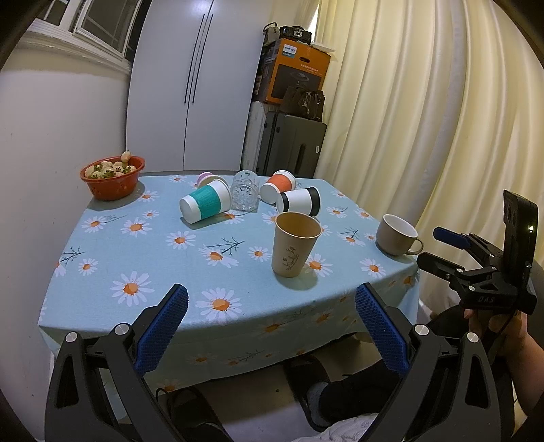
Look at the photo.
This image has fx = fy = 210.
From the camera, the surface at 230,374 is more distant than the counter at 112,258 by 0.086 m.
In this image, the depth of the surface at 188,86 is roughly 1.244 m.
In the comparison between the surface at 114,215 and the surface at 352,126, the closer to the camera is the surface at 114,215.
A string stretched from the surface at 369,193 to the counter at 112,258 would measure 1.235 m.
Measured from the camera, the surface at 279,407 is 0.433 m away.
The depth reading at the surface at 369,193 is 1.143 m.
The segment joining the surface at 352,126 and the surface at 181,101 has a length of 1.258 m.
